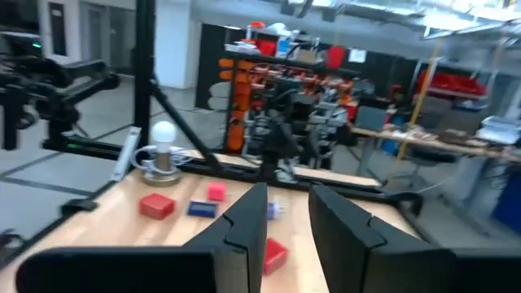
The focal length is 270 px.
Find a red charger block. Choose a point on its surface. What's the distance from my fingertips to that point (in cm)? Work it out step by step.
Where the fingertips would meet: pixel (287, 193), depth ≈ 10.9 cm
Red charger block: pixel (156, 204), depth ≈ 52.1 cm
Forward = object depth - fingertip depth = 52.1 - 10.9 = 41.2 cm
Right of the fingertips ≈ -21.8 cm
Down from the fingertips ≈ 9.2 cm
Total distance = √(forward² + right² + down²) = √(41.2² + (-21.8)² + 9.2²) = 47.5 cm
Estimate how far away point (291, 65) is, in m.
2.216
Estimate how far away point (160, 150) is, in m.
0.634
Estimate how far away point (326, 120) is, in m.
2.232
